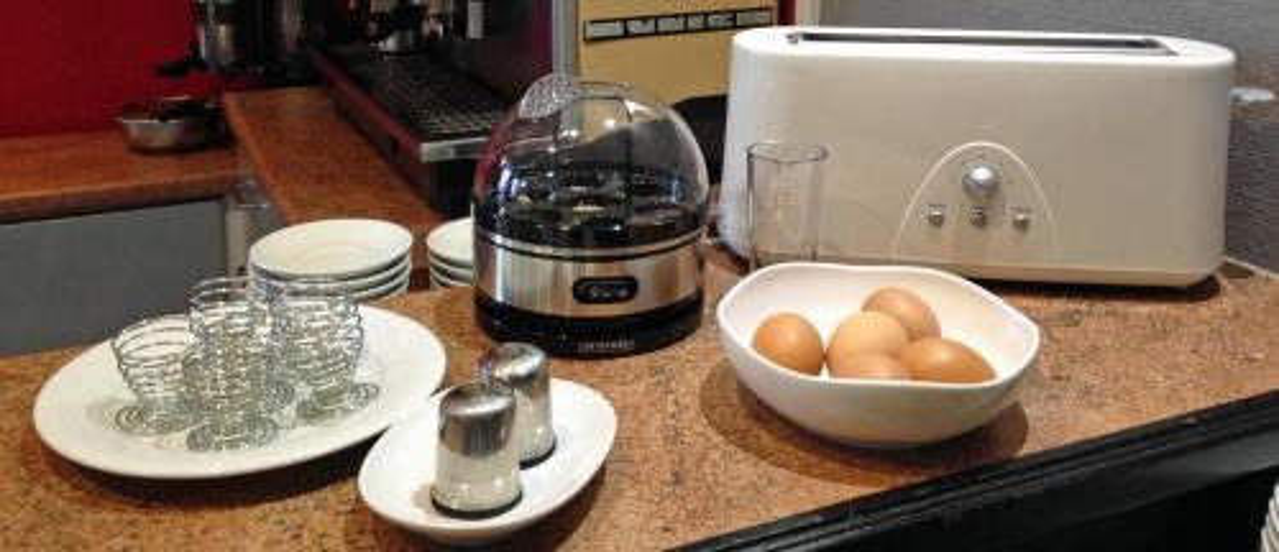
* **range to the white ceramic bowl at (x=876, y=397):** 103.3 centimeters
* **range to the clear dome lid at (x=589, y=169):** 130.0 centimeters
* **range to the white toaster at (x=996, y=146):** 128.7 centimeters
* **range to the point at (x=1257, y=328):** 126.2 centimeters
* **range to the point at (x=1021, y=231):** 130.4 centimeters
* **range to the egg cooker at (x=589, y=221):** 118.5 centimeters
